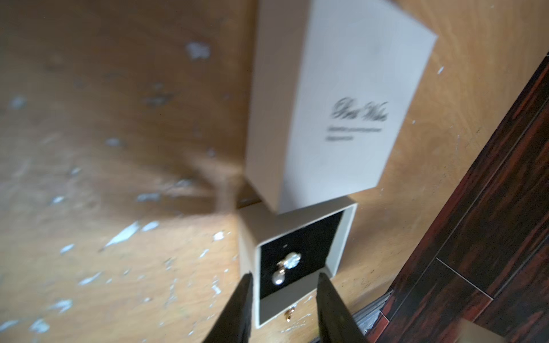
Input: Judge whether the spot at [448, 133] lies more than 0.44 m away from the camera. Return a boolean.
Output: false
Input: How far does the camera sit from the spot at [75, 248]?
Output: roughly 0.080 m
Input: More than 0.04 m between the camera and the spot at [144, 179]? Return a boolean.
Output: true
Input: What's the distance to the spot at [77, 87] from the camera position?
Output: roughly 0.061 m
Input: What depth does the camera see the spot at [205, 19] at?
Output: roughly 0.070 m
